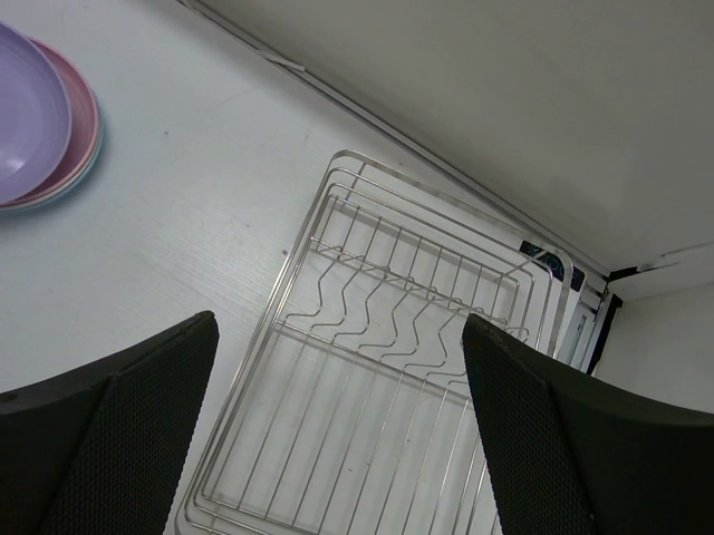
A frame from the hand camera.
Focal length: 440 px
Question: Distance between end-effector fingertips and the dish rack located at (346,434)? A rough figure will do.
Answer: 16 in.

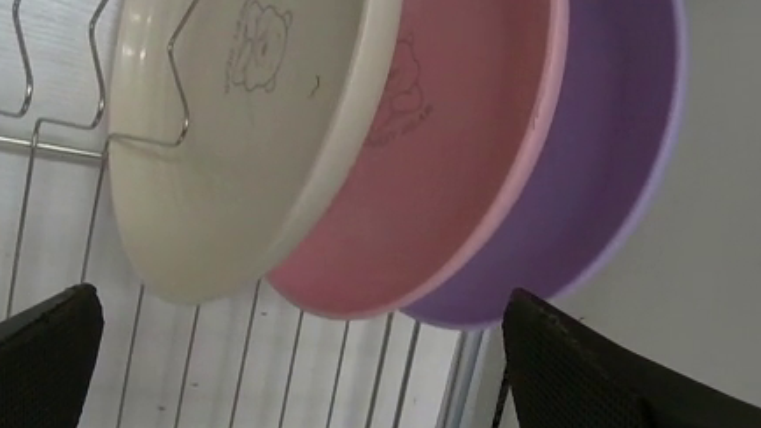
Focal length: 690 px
Question: Distance between end-effector fingertips and the pink plate located at (442,169)? A rough figure will do.
Answer: 5 in.

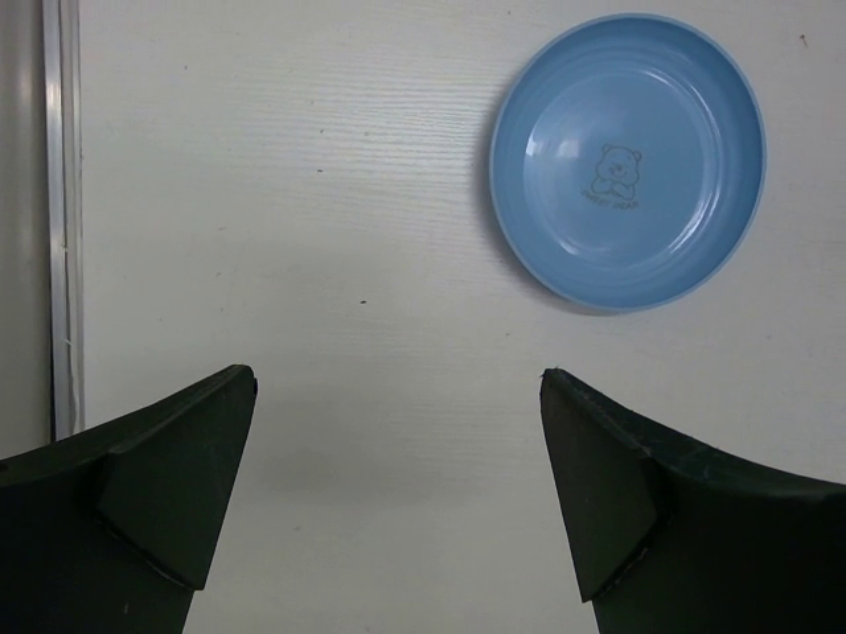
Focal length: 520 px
Question: Distance between end-effector fingertips and the little bear located at (617,175)? A rough figure will do.
Answer: 12 in.

